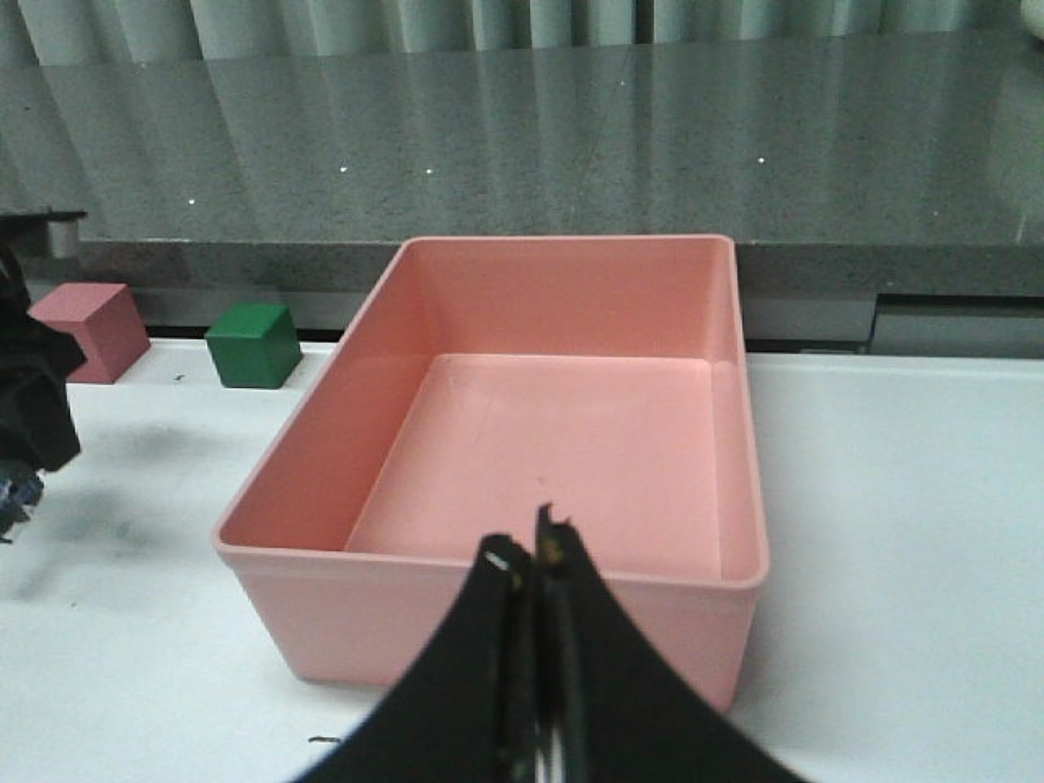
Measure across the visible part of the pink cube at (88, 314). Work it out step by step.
Real size ≈ 8.7 cm
Endpoints: (70, 283), (121, 372)
Size in the image = sqrt((121 - 70)^2 + (372 - 283)^2) = 103 px
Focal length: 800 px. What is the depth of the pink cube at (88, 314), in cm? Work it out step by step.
Depth = focal length * real size / size in the image = 800 * 8.7 / 103 = 67.6 cm
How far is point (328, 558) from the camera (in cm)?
34.2
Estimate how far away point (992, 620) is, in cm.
41.0
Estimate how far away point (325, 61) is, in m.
1.140
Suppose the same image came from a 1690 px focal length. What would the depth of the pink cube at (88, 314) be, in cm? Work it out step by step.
Depth = focal length * real size / size in the image = 1690 * 8.7 / 103 = 142.7 cm
